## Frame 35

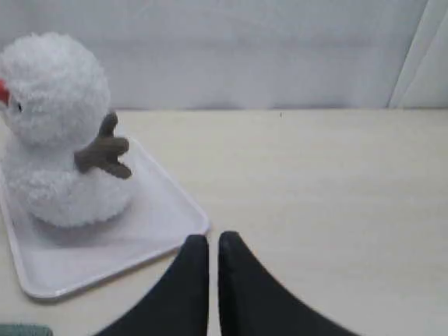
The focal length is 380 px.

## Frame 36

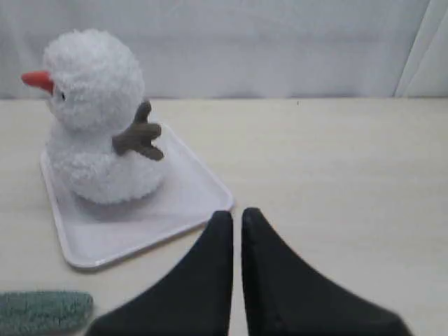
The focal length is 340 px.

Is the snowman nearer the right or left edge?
left
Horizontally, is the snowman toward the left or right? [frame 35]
left
